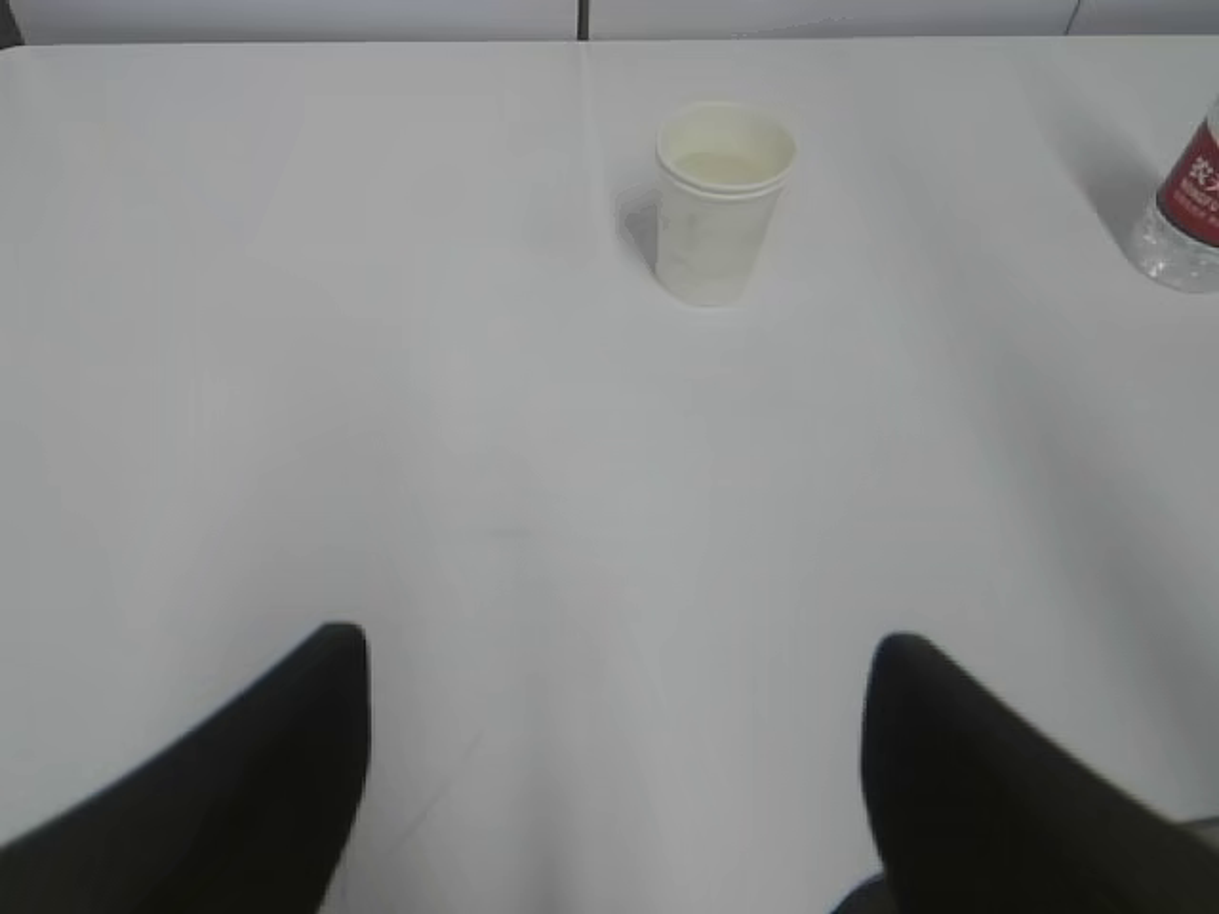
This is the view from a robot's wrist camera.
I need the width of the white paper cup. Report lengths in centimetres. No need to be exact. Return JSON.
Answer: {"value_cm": 6}
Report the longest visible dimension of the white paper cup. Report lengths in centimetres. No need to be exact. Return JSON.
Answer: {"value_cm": 10}
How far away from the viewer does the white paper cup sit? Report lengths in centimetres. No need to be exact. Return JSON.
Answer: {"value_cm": 44}
